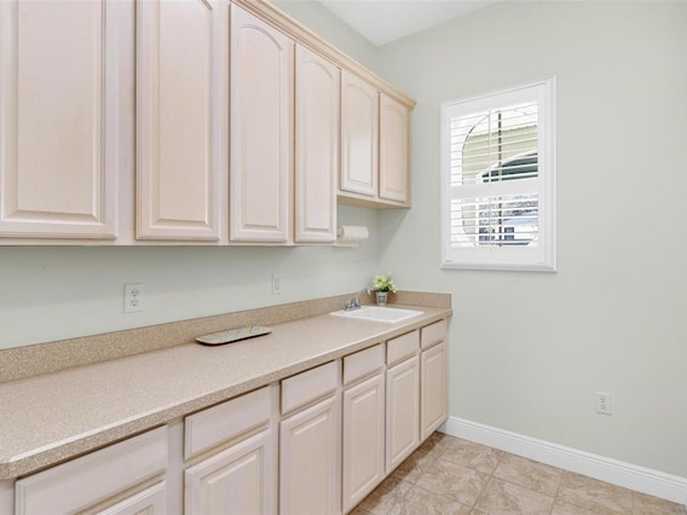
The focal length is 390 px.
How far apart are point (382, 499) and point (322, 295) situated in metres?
1.23

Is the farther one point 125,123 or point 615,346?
point 615,346

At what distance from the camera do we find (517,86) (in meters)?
2.48

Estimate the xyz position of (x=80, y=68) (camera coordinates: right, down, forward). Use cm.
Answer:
(-82, -59, 124)

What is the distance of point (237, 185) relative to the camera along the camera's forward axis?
5.52 feet

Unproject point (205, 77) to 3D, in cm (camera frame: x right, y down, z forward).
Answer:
(-55, -72, 156)

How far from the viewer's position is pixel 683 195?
6.45 ft

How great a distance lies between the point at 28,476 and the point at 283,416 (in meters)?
0.77

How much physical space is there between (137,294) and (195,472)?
79 centimetres

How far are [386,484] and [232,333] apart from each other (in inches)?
49.2

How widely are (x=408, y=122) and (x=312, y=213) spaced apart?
4.38 feet

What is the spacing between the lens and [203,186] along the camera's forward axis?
156 cm

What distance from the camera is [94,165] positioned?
4.18 feet

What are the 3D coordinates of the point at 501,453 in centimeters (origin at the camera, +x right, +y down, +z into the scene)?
(105, 130, 252)

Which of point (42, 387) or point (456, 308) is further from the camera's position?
point (456, 308)

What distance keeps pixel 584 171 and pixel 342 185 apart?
1.44m

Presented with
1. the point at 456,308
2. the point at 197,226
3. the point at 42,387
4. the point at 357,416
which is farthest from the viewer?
the point at 456,308

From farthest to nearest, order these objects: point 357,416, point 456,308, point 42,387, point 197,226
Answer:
point 456,308 > point 357,416 > point 197,226 > point 42,387

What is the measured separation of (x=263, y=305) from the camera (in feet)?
7.25

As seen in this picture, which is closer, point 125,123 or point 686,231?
point 125,123

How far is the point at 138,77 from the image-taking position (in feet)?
4.49

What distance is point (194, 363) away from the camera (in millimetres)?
1490

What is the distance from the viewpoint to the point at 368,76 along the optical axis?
97.1 inches
